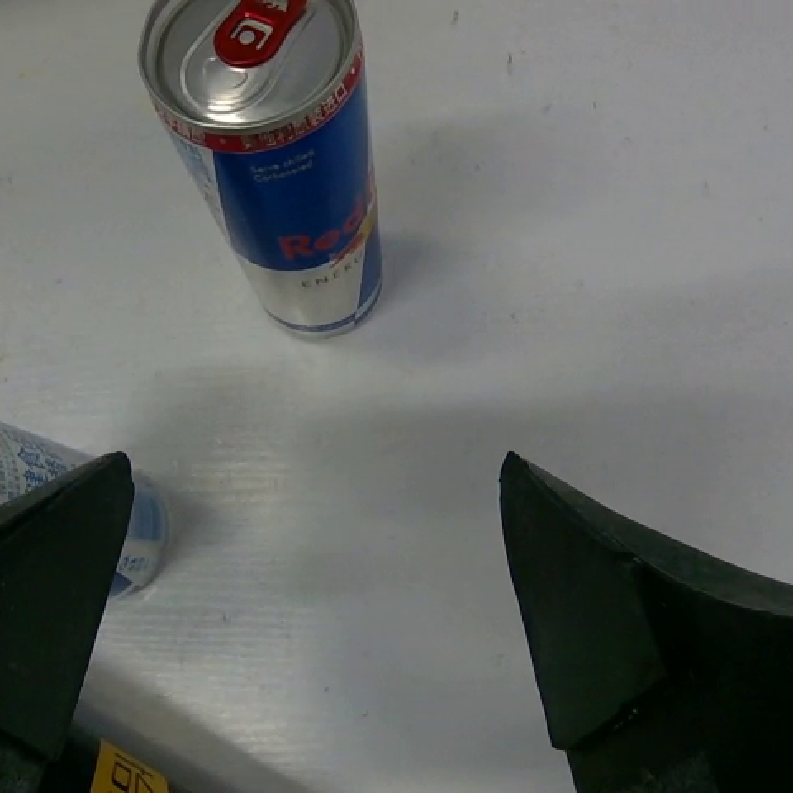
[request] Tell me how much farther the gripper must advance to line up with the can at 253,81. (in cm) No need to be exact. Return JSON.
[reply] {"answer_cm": 7}
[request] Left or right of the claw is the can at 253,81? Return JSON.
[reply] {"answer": "left"}
